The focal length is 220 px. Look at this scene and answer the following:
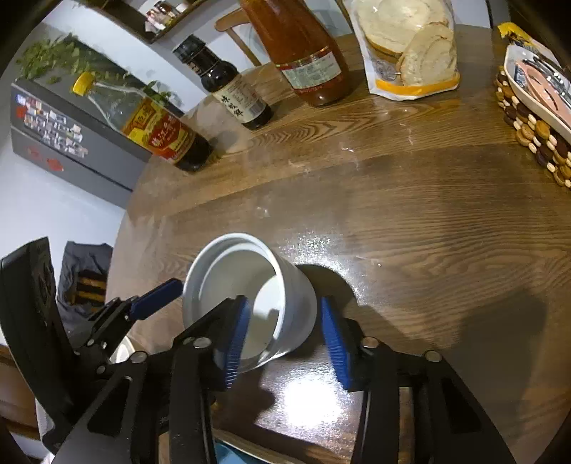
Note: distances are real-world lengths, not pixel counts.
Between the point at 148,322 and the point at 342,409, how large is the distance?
288 mm

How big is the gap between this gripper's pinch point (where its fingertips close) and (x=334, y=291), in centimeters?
4.5

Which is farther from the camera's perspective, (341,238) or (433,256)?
(341,238)

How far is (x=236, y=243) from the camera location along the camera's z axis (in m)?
0.140

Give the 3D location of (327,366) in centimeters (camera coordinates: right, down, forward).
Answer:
(3.1, 8.8, 14.0)

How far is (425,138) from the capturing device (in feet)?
0.483

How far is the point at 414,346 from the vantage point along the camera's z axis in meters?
0.114

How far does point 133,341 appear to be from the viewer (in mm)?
289

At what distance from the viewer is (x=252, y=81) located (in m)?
0.338

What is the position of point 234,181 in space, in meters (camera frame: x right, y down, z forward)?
(-0.059, -0.076, 0.254)

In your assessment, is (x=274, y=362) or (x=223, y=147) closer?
(x=274, y=362)

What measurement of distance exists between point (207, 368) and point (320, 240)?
129mm

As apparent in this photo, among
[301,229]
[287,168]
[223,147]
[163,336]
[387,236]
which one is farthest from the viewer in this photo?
[223,147]

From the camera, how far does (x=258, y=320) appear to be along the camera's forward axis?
170mm

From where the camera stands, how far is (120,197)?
1335 mm

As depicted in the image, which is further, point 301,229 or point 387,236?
point 301,229

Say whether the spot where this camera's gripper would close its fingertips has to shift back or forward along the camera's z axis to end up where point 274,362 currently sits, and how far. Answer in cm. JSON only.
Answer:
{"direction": "forward", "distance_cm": 3.1}

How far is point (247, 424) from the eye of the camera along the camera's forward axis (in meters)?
0.151

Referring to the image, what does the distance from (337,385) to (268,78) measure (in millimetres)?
438

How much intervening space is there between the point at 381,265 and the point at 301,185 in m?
0.103

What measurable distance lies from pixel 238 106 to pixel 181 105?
1.248 meters

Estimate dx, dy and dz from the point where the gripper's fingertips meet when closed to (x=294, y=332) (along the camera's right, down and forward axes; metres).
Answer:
(0.005, 0.015, -0.007)

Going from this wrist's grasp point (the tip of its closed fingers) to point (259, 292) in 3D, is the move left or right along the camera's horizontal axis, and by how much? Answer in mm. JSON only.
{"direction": "left", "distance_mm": 20}

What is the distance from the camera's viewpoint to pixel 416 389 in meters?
0.058

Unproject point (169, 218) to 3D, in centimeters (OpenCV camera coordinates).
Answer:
(-18.1, -4.0, 31.5)

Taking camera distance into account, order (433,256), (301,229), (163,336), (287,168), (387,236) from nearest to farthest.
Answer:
(433,256) → (387,236) → (301,229) → (287,168) → (163,336)

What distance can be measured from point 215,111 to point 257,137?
198 millimetres
